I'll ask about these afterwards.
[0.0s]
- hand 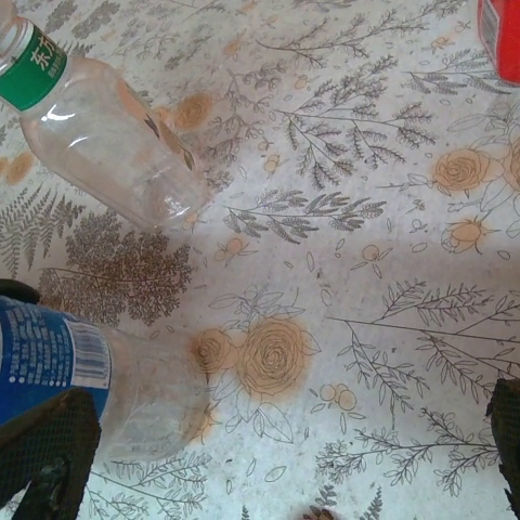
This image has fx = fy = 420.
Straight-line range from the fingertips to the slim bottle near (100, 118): 19.4 centimetres.
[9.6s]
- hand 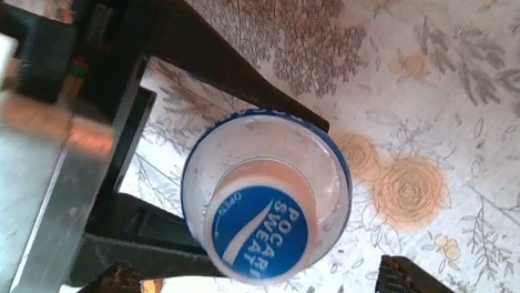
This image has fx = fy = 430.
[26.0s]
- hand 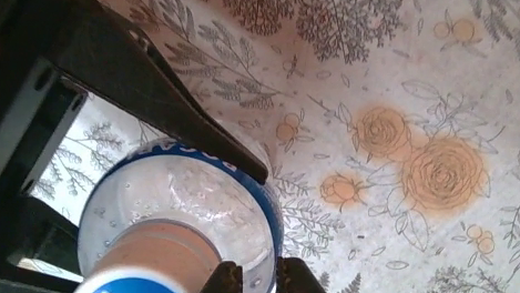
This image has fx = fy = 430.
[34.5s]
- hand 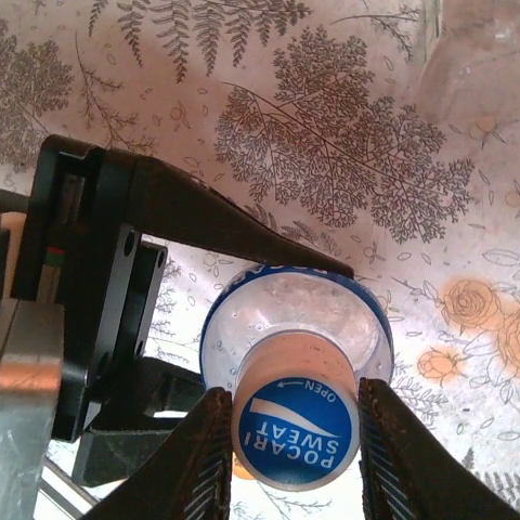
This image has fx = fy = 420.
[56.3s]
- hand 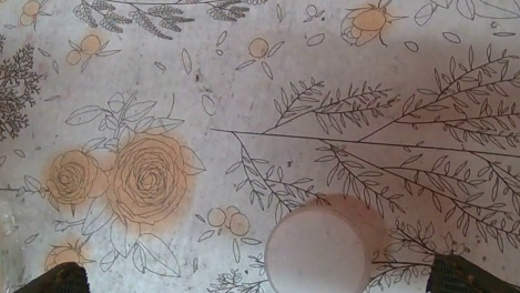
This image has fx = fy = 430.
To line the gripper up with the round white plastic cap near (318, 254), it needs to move 2.3 centimetres to the right.
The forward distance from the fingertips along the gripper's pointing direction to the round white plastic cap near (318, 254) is 5.1 centimetres.
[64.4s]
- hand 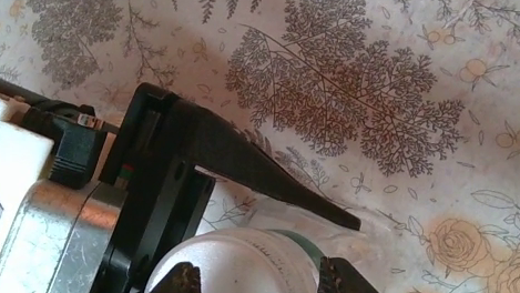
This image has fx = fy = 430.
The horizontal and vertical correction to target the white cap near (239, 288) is 0.5 centimetres to the left and 0.6 centimetres down.
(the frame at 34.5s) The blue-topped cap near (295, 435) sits 8.6 centimetres from the camera.
